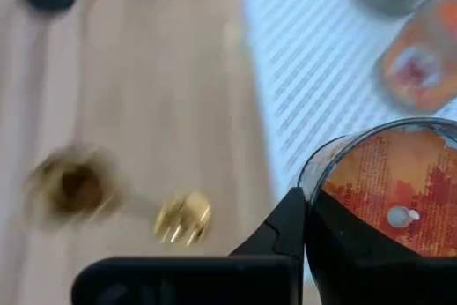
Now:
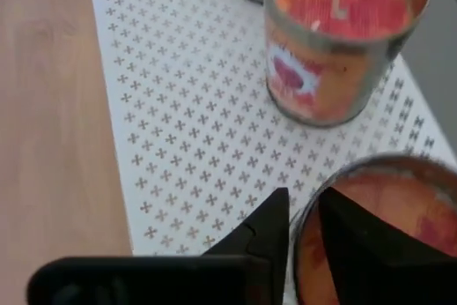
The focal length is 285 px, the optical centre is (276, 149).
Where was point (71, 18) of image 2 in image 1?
out of view
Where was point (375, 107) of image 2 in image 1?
[449, 107]
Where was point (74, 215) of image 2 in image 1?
[167, 145]
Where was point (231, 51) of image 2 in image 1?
[352, 42]
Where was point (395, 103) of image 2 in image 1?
out of view
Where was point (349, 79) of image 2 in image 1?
out of view
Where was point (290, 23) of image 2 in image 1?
[450, 38]
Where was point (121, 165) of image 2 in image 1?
[270, 106]
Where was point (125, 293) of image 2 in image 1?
on the gripper
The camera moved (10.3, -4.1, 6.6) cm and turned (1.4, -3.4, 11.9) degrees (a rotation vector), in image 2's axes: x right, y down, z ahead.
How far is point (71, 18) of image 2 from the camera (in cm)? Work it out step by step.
Same point in image 1: out of view, so can't triangulate
Depth ≈ 38.6 cm
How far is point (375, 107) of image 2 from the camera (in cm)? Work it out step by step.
Same point in image 1: (449, 107)
Lens distortion: small
With the camera's turn undone = (449, 107) rotated by (-1.4, 3.4, -11.9) degrees = (460, 75)
Parallax in x = 460 - 375 = 85 px
Pixels from centre = 460 - 276 = 184 px
Depth = (focal length * move right - pixels from centre * move ahead) / parallax = (285 * 10.3 - 184 * 6.6) / 85 = (2935.5 - 1214.4) / 85 = 1721.1 / 85 = 20.2 cm
